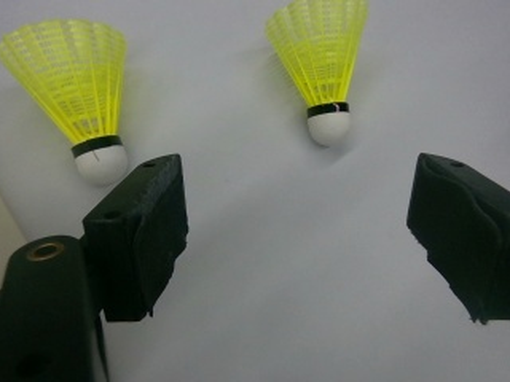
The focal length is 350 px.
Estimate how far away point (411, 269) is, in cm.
20.8
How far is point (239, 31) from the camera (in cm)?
24.4
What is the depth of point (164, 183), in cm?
9.4
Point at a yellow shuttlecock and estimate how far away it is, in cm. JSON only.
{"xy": [61, 54], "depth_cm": 16.8}
